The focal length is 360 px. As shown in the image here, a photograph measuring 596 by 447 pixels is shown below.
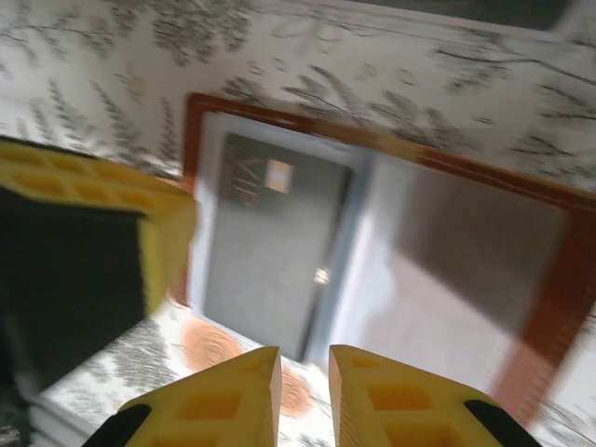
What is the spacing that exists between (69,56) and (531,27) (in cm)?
19.6

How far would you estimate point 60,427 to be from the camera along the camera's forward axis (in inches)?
11.07

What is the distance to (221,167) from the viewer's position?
14.6 centimetres

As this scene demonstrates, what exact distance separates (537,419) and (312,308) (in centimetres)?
9.6

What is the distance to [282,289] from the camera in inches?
5.88

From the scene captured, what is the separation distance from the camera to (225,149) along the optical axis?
0.471 feet

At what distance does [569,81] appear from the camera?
10.7 centimetres

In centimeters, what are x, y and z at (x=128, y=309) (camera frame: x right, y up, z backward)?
(-4.9, -2.5, -10.3)

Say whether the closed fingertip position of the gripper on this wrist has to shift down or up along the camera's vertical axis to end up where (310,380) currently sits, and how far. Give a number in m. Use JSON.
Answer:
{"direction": "down", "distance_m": 0.040}

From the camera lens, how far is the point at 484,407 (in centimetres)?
6.1

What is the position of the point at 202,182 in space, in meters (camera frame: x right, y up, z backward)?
(-0.042, 0.017, -0.155)

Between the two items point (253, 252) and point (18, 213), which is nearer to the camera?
point (18, 213)

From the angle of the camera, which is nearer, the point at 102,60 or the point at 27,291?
the point at 27,291

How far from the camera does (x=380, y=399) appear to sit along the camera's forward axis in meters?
0.07

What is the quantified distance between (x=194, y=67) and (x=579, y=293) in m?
0.17

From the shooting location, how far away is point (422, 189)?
126 mm

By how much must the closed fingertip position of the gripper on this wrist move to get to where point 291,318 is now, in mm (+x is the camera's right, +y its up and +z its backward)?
(-5, -4, -59)

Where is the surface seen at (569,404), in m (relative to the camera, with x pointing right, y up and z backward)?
(0.099, -0.067, -0.132)

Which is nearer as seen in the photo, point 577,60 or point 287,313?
point 577,60

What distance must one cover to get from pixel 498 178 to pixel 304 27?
0.281 ft

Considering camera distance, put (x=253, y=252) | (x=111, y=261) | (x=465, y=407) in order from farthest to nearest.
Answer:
(x=253, y=252) → (x=111, y=261) → (x=465, y=407)

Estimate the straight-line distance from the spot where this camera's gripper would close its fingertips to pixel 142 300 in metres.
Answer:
0.05

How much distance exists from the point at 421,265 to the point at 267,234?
0.195ft

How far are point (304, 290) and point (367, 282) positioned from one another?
0.083 feet

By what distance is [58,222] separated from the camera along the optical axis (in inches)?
3.08

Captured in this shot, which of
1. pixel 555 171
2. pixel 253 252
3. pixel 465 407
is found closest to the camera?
pixel 465 407

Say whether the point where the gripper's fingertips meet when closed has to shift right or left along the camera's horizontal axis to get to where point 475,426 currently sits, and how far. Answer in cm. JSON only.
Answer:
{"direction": "right", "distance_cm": 2.6}
